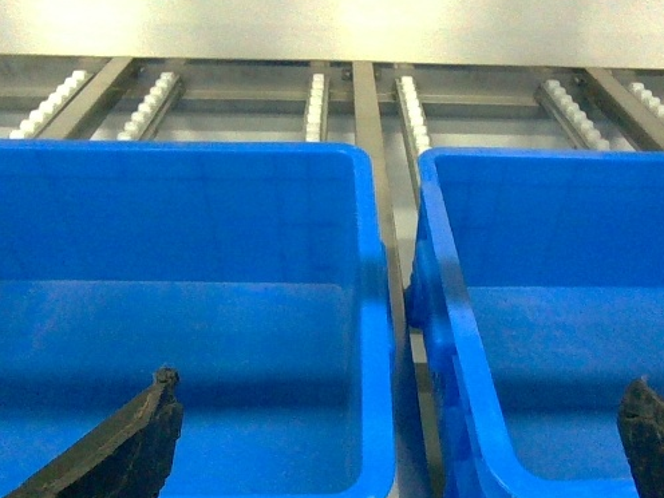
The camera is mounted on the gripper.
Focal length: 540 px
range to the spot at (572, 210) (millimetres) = 496
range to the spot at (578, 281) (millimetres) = 553
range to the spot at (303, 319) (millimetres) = 521
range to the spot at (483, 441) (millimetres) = 246
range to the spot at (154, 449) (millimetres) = 89
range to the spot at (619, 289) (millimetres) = 558
